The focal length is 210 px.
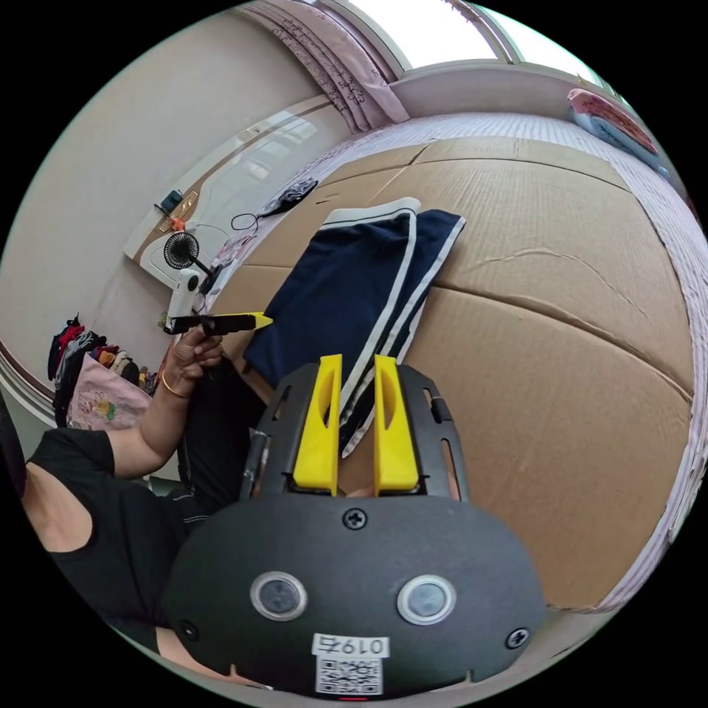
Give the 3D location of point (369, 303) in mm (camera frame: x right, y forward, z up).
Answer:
(29, 370, 102)

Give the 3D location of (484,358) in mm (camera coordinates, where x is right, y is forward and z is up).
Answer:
(190, 266, 2)

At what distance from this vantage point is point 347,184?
0.877 metres

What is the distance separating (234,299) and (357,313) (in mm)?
769

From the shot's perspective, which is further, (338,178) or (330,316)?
(338,178)

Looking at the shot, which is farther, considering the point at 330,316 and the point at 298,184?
the point at 298,184

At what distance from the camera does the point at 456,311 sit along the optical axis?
1.035ft

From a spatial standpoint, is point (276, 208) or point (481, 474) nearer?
point (481, 474)

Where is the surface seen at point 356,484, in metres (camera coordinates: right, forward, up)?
(0.005, 0.292, -0.197)

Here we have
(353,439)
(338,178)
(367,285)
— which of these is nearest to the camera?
(353,439)

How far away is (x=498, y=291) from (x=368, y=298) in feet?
0.768

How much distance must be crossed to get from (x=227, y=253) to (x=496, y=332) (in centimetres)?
189.9

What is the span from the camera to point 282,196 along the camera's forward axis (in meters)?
1.150

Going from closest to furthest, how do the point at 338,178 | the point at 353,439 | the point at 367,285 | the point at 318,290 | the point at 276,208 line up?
1. the point at 353,439
2. the point at 367,285
3. the point at 318,290
4. the point at 338,178
5. the point at 276,208

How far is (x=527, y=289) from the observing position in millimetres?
261

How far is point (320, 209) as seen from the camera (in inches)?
33.46

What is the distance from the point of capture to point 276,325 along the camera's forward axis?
0.508 metres

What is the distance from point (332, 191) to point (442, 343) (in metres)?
1.124

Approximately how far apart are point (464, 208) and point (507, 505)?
0.620 meters

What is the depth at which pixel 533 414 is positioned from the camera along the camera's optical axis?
203 millimetres

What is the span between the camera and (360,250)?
0.436 metres

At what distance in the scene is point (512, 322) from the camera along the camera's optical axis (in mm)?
260

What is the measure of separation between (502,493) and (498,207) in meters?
0.591
